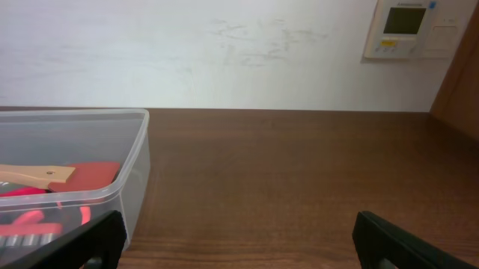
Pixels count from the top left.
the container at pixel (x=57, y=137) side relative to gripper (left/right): left
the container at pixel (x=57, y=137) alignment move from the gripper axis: left by 27.2 centimeters; down by 8.4 centimeters
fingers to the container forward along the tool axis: 25.2 centimeters
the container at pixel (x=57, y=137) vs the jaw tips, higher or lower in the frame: higher
